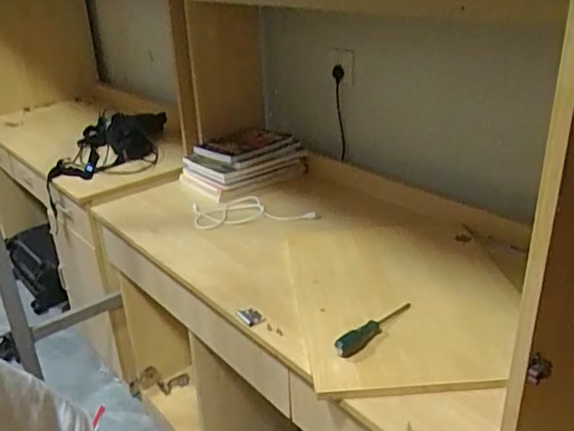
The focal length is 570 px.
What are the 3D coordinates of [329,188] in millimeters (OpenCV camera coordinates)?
(111, -72, 1491)

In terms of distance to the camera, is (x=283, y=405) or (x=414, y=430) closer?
(x=414, y=430)

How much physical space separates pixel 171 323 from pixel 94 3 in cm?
143.3

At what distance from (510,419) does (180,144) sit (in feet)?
4.825

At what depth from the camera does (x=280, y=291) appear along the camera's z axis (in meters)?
1.066

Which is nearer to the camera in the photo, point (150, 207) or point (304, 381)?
point (304, 381)

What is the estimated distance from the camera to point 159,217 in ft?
4.619

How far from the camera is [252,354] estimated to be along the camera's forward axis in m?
1.035

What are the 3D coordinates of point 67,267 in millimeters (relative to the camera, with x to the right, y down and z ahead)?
(-733, 173, 1853)

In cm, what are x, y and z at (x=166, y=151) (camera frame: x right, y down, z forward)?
(-39.8, -21.1, 185.0)

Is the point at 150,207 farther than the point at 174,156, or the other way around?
the point at 174,156

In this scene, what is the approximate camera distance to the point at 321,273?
43.26 inches

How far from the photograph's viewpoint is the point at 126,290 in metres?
1.624

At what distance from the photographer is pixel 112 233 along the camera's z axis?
1399 mm

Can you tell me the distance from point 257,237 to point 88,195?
60.1 centimetres

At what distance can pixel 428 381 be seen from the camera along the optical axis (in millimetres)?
842

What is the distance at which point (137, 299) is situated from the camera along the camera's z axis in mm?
1652

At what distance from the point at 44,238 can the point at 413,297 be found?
5.830ft

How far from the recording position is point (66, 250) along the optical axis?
1.815 meters

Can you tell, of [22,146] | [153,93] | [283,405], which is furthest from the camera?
[153,93]

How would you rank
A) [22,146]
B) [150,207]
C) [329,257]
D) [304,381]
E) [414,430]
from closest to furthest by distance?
1. [414,430]
2. [304,381]
3. [329,257]
4. [150,207]
5. [22,146]

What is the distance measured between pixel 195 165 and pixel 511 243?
2.708ft

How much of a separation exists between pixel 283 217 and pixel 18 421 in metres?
1.081
